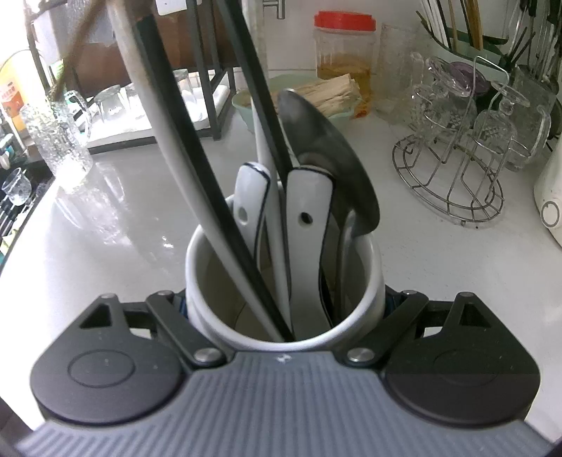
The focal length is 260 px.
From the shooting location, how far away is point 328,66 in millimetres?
338

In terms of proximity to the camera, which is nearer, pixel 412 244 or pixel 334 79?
pixel 412 244

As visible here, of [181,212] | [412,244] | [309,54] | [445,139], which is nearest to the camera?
[412,244]

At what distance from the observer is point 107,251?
238mm

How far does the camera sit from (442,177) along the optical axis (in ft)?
0.952

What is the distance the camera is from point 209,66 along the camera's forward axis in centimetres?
34.3

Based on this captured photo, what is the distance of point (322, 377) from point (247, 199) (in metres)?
0.060

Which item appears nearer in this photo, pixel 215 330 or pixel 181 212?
pixel 215 330

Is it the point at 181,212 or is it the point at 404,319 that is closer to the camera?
the point at 404,319

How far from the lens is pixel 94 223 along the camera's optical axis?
26.5 cm

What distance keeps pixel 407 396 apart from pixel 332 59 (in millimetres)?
399

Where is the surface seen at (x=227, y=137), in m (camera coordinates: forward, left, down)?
(0.358, 0.082, -0.117)

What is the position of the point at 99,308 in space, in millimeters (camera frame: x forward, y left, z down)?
(66, 61, 30)

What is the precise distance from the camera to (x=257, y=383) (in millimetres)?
45

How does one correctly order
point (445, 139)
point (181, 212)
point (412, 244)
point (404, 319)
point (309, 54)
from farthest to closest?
point (309, 54), point (445, 139), point (181, 212), point (412, 244), point (404, 319)

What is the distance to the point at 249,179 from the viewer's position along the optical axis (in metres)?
0.086

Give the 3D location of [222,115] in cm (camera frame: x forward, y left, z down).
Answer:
(38.0, 9.9, -16.2)

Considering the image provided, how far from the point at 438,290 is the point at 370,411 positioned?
0.207 meters

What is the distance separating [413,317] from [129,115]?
0.501 metres

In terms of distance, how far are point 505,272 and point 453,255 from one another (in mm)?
73

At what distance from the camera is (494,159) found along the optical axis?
263mm

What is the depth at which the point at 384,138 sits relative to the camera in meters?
0.347

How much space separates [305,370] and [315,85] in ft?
1.006
